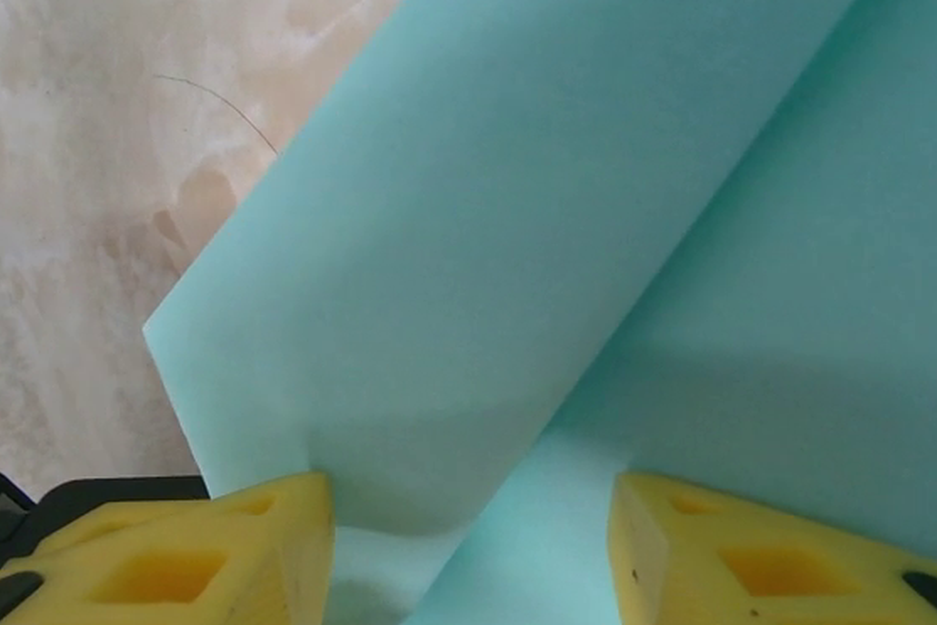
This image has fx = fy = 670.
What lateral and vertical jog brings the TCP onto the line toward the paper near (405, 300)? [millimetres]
Left by 9 millimeters, then up by 30 millimeters
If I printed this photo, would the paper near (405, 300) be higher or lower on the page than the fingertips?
Higher
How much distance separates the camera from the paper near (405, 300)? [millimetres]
84 millimeters
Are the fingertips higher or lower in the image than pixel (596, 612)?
Higher
